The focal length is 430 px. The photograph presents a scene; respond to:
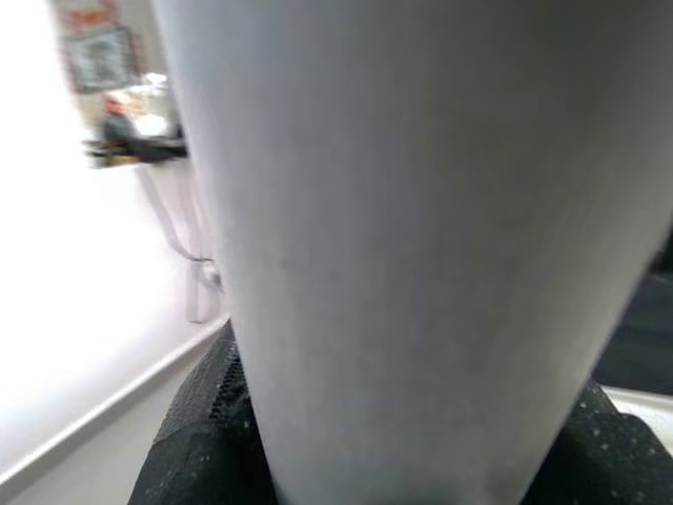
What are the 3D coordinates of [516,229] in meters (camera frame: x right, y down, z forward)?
(0.020, -0.003, 0.049)

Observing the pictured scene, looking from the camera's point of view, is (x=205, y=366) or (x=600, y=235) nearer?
(x=600, y=235)

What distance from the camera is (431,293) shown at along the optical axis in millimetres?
52

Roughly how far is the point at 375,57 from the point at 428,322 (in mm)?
31

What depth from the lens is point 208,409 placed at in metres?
0.064

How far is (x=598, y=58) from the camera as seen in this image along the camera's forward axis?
4.3 centimetres

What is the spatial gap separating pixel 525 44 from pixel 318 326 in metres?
0.039

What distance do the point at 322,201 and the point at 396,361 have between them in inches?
0.88

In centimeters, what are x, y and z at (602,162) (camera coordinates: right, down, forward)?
(2.9, -1.0, 4.7)

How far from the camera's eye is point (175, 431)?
2.46 inches

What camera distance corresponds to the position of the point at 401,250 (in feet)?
0.166

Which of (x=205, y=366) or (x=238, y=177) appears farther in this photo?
(x=205, y=366)

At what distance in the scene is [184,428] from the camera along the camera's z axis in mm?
62

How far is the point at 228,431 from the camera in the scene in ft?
0.207

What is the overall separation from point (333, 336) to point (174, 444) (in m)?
0.028

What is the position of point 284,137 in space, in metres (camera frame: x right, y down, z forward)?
(-0.006, -0.013, 0.048)

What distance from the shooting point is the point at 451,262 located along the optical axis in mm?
50

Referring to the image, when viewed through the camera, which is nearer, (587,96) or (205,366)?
(587,96)

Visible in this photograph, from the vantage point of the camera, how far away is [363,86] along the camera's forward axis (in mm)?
44

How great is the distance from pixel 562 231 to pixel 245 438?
51 millimetres
